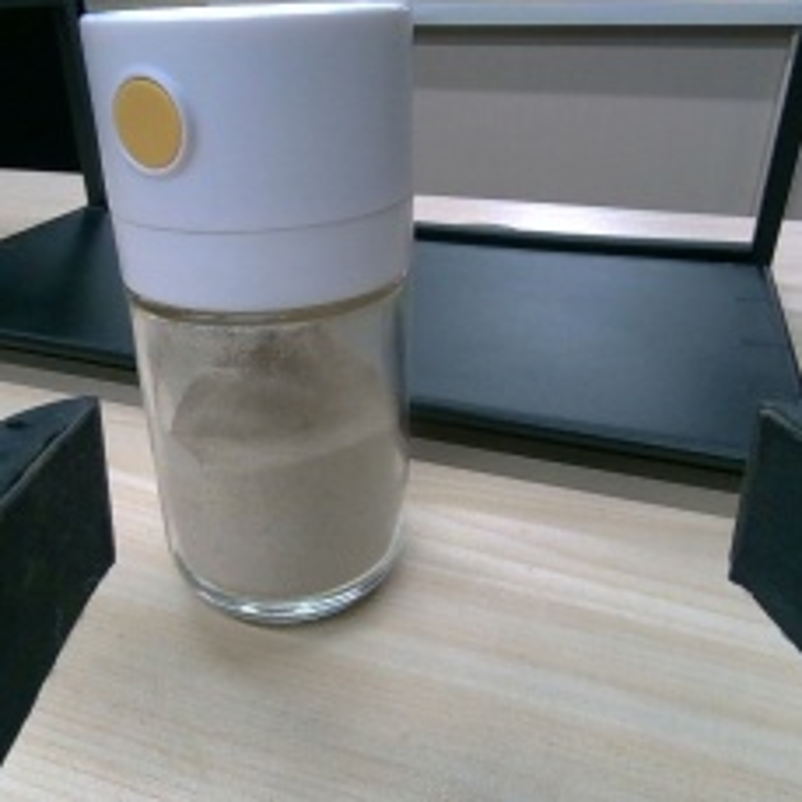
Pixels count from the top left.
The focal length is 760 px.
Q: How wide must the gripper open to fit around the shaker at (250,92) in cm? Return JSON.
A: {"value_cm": 5.1}
